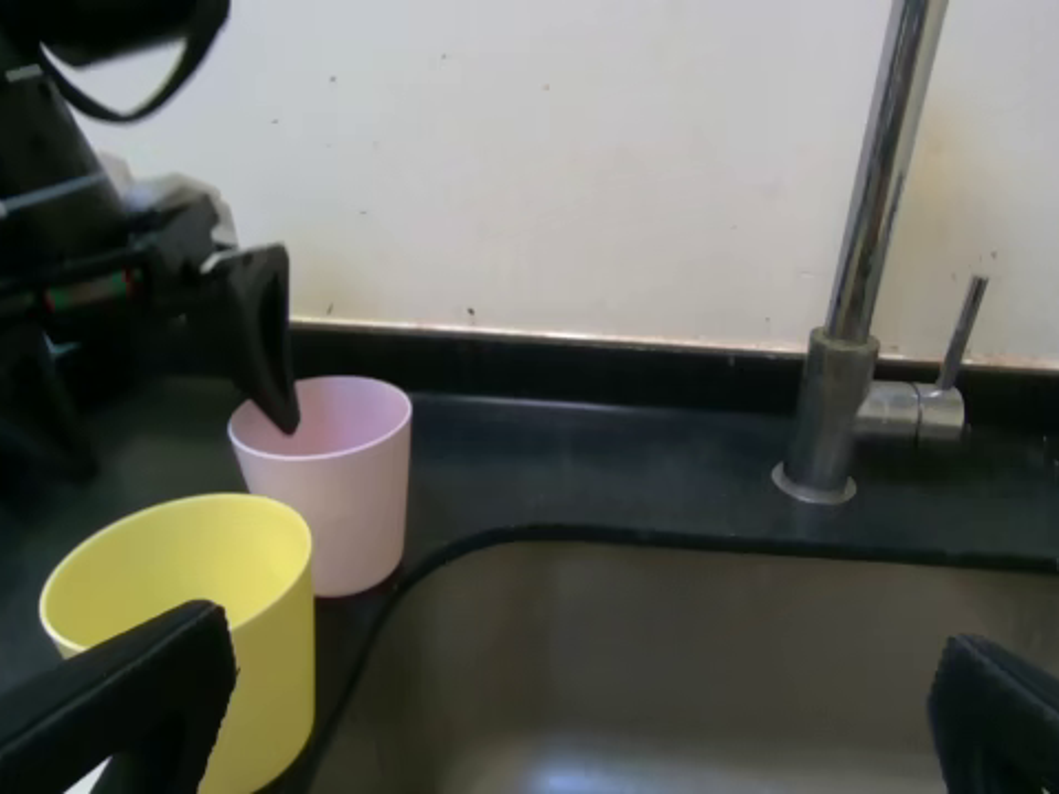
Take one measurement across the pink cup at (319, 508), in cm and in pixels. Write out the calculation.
Actual span ≈ 9.7 cm
Endpoints: (319, 378), (319, 594)
Span in pixels = 594 - 378 = 216 px
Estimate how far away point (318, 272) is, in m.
0.492
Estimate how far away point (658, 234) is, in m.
0.467
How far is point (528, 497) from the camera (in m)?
0.408
